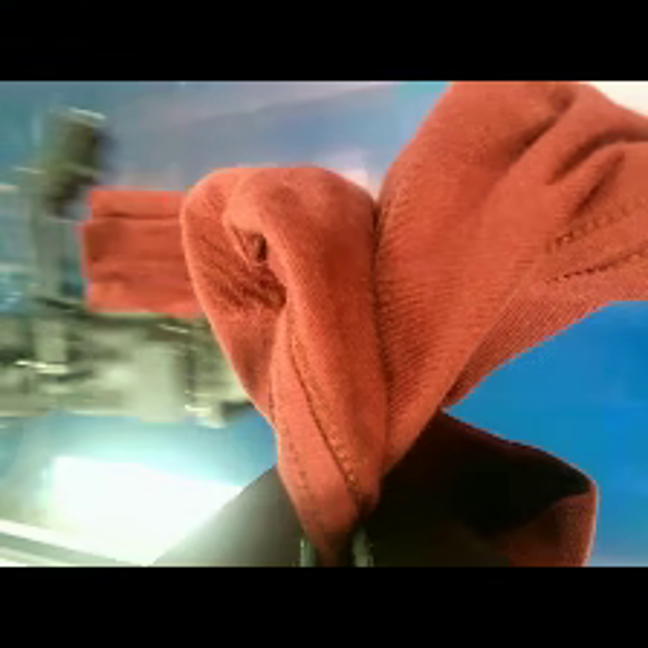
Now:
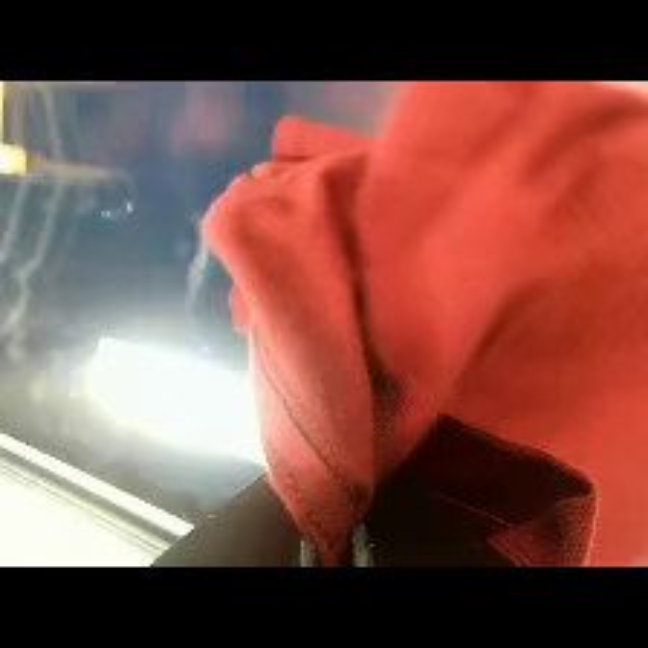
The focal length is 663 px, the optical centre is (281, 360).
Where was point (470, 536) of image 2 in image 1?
on the gripper
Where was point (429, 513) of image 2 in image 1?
on the gripper
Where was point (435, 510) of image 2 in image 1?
on the gripper
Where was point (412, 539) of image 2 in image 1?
on the gripper
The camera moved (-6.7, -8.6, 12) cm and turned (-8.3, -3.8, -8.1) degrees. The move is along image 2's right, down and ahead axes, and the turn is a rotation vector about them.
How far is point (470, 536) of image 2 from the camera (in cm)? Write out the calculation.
Same point in image 1: it moves with the camera, so can't triangulate
Estimated depth ≈ 10.9 cm
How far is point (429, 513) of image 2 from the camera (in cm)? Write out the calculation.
Same point in image 1: it moves with the camera, so can't triangulate
Estimated depth ≈ 12.2 cm
